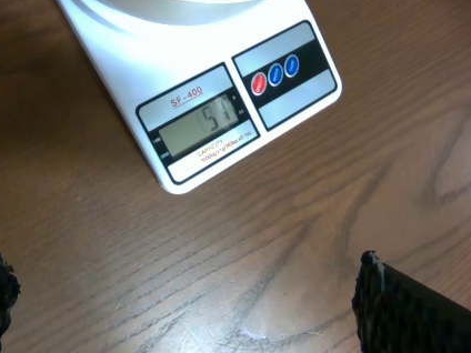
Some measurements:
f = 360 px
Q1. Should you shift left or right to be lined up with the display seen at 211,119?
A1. Right

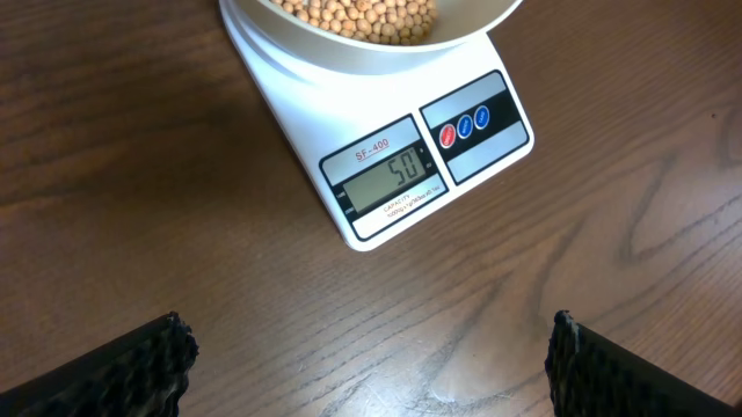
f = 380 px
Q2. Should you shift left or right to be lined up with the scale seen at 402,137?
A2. Right

